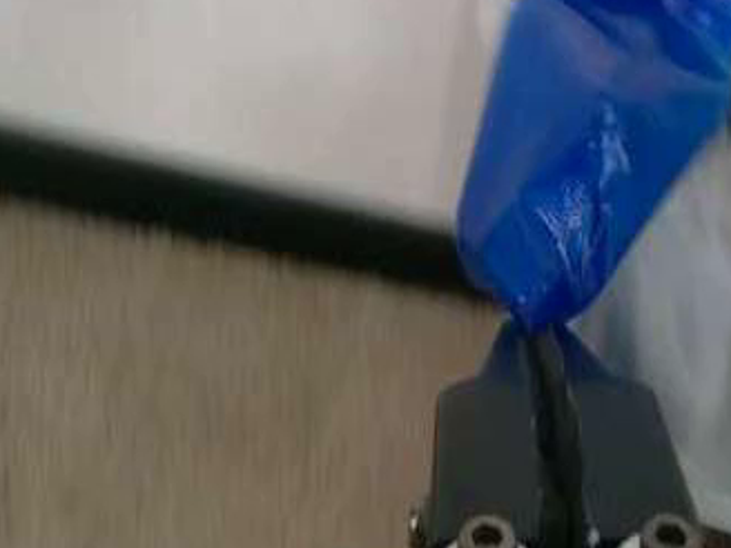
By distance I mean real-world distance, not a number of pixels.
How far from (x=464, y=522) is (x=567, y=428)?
0.078 feet

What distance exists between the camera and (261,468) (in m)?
0.461

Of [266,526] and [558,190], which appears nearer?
[558,190]

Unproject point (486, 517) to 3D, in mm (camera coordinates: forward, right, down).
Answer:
(88, 15, 23)

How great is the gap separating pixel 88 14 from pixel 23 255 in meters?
0.136

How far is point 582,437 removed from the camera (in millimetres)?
103

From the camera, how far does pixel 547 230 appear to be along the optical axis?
12.6 centimetres

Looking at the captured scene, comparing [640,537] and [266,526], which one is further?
[266,526]

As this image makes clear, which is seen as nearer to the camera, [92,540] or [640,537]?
[640,537]

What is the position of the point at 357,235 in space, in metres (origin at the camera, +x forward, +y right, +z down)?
(0.506, -0.002, -0.019)

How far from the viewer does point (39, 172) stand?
50.6 cm

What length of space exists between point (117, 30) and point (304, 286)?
0.570ft

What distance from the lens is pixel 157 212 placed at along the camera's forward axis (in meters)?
0.503

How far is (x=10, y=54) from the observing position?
47.6 centimetres

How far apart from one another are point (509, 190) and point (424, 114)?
355mm

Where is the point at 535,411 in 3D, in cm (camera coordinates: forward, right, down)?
(11.2, 2.8, 1.6)

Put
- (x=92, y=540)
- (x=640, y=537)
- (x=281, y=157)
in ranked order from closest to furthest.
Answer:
(x=640, y=537) < (x=92, y=540) < (x=281, y=157)

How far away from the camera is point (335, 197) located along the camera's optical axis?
0.503m

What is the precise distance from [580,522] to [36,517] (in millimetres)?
396

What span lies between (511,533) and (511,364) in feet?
0.136

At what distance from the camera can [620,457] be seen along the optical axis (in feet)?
0.329

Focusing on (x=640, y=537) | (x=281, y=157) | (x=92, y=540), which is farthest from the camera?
(x=281, y=157)

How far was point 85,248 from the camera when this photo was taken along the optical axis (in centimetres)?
52.7
